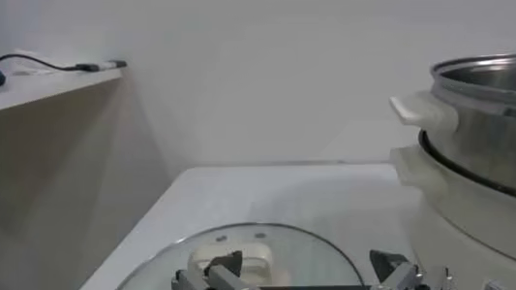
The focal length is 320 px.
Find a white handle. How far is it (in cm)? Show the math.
Pixel: (421, 111)
Endpoints: (395, 111), (455, 111)
Size in the image = 455 − 395 = 60 px
Real size ≈ 5.0 cm
Depth = focal length × real size ÷ size in the image = 320 × 5.0 ÷ 60 = 26.7 cm
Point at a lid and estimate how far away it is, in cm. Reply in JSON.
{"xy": [290, 257], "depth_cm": 40.0}
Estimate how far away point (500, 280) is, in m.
0.266
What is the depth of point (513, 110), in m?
0.216
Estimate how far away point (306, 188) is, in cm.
56.5
